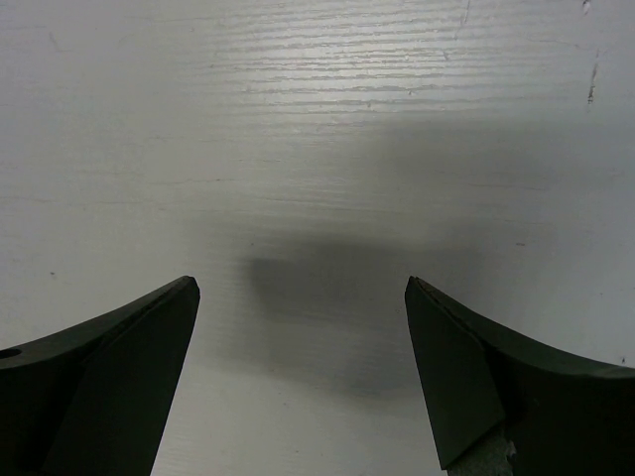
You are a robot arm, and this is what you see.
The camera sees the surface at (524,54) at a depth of 138 millimeters.
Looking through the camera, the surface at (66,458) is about 75 millimeters away.
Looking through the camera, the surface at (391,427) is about 197 millimeters away.
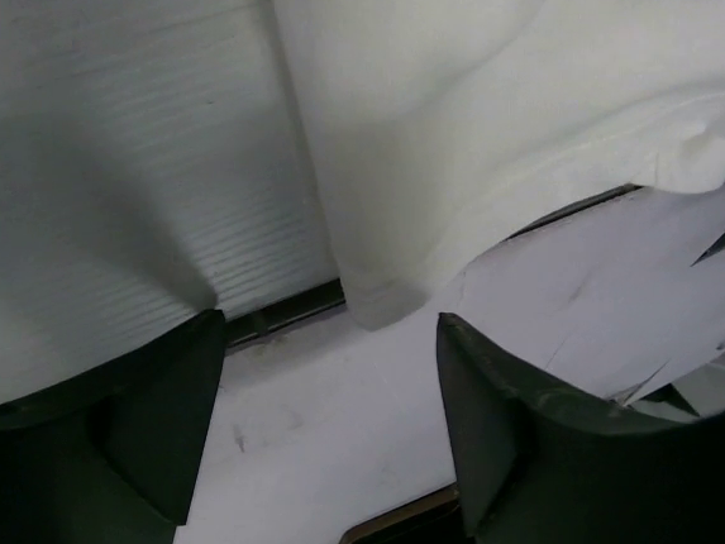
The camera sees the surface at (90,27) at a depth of 78 millimeters.
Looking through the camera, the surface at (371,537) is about 553 millimeters away.
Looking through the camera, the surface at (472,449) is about 104 millimeters away.
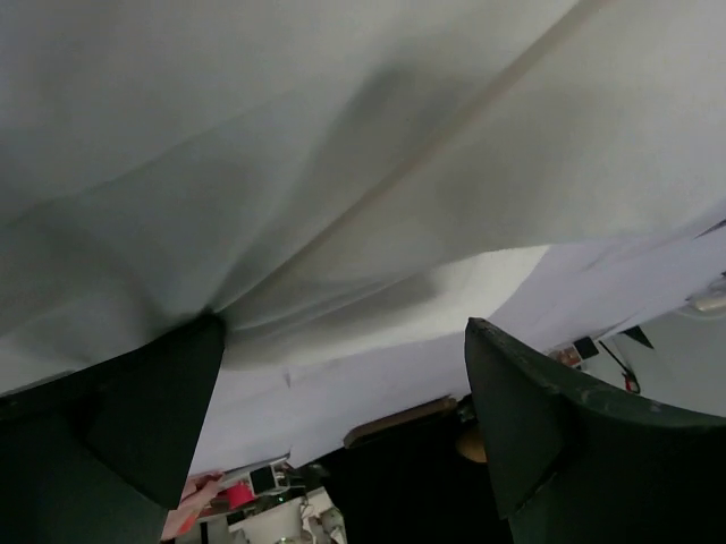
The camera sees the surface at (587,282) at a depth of 304 millimeters.
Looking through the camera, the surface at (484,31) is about 78 millimeters away.
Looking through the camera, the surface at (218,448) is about 335 millimeters away.
